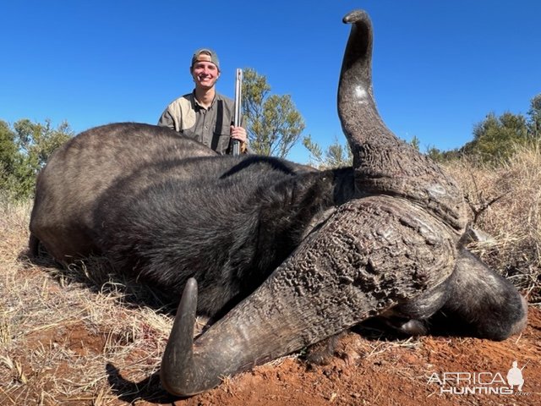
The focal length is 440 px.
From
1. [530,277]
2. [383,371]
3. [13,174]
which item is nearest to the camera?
[383,371]

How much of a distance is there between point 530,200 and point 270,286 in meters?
3.87

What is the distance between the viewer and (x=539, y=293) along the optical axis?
3371 millimetres

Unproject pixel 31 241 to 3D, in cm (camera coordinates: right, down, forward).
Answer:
(-236, 38, 438)

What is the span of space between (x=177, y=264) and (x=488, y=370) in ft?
5.81

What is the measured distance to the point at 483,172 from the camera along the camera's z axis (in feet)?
22.3

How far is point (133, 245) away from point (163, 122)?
4025 millimetres

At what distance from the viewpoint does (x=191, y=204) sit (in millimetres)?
2760

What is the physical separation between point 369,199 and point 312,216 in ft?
1.34

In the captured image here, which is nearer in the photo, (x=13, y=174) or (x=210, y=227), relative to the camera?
(x=210, y=227)

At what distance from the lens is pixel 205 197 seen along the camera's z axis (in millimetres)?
2781

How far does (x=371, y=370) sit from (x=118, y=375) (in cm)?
125

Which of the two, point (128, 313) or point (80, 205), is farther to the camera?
point (80, 205)

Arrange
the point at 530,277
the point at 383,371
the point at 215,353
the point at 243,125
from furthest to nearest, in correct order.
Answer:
the point at 243,125 > the point at 530,277 > the point at 383,371 > the point at 215,353

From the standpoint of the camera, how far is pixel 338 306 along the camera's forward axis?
70.7 inches

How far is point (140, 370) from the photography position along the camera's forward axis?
7.29 ft

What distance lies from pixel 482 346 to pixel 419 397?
0.77 m

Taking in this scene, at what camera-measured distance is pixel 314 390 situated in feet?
6.66

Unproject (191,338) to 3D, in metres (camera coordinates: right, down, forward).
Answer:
(-0.28, 0.47, 1.55)

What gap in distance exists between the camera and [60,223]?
376cm

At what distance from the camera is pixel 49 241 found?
3.98 m

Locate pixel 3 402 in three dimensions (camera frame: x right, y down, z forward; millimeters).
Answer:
(-1164, 869, 1936)
